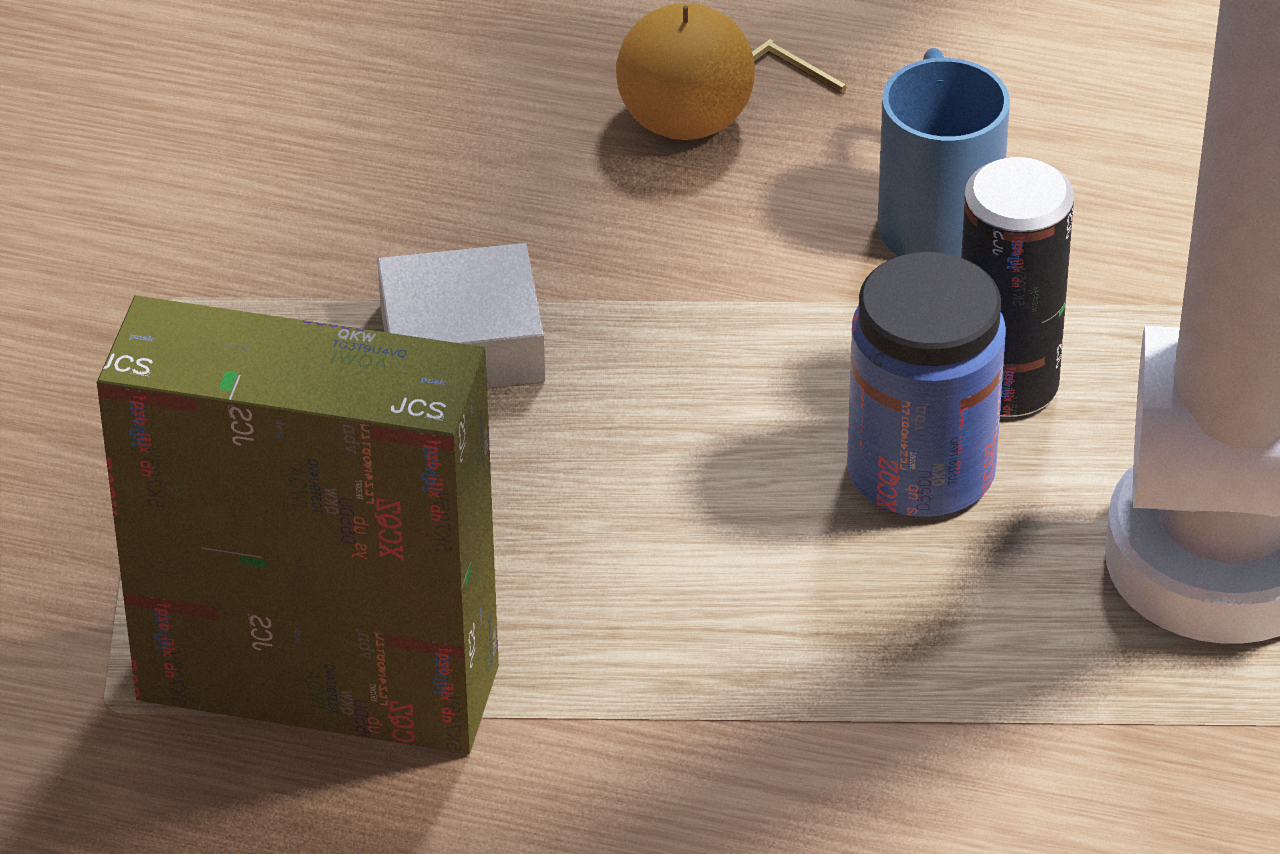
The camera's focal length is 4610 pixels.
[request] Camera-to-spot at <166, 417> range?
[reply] Around 2.04 metres.
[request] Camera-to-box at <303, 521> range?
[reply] Around 2.07 metres.
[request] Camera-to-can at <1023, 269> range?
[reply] Around 2.24 metres.
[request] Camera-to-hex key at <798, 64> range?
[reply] Around 2.51 metres.
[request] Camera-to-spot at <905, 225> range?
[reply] Around 2.39 metres.
